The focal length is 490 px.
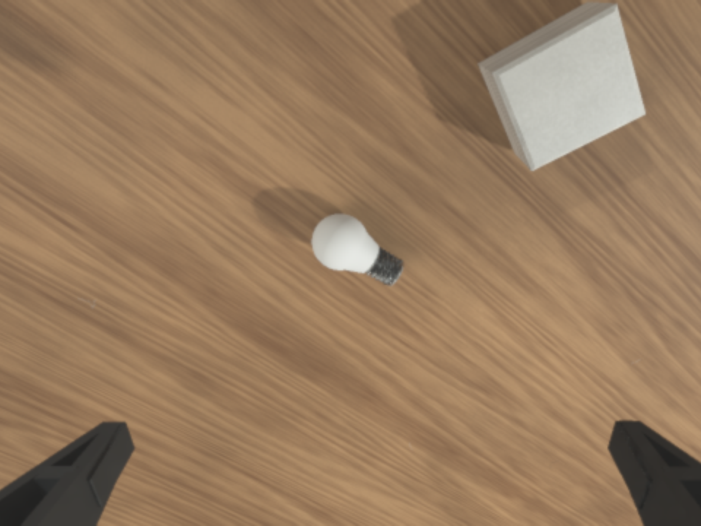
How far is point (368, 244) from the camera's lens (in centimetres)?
17.7

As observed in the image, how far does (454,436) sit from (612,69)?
0.594 ft

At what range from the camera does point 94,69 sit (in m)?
0.16

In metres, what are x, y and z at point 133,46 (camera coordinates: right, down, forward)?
(-0.069, -0.069, 0.160)

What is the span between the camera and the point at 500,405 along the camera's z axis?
236mm

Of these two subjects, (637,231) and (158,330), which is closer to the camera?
(637,231)

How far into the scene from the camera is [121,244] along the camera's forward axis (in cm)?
19.5

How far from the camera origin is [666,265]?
0.20 m

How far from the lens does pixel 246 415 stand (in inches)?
9.46

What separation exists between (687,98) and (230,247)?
0.17 meters

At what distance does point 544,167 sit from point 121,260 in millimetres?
167

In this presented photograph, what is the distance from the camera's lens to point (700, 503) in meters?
0.09

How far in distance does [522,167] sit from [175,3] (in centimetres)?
12.7

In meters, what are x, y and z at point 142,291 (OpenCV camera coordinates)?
(-0.085, 0.012, 0.206)

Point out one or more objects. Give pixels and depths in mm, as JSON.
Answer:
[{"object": "block", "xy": [564, 84], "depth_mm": 142}, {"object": "bulb", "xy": [354, 249], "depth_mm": 173}]

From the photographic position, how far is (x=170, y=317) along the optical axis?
212mm
